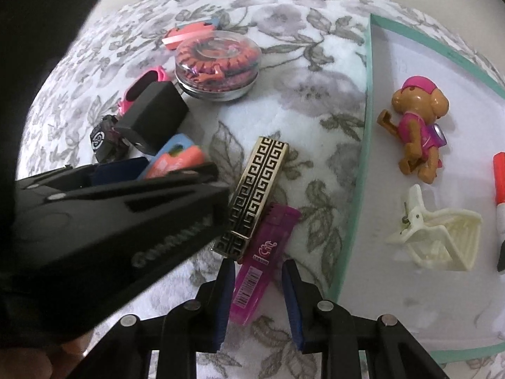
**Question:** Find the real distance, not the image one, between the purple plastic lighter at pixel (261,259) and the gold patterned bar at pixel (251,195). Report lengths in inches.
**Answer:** About 1.5 in

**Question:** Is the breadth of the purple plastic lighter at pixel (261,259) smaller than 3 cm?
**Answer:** Yes

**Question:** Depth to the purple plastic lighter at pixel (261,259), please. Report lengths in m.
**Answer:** About 0.125 m

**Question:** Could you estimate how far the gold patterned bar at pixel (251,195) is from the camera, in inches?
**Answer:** About 5.1 in

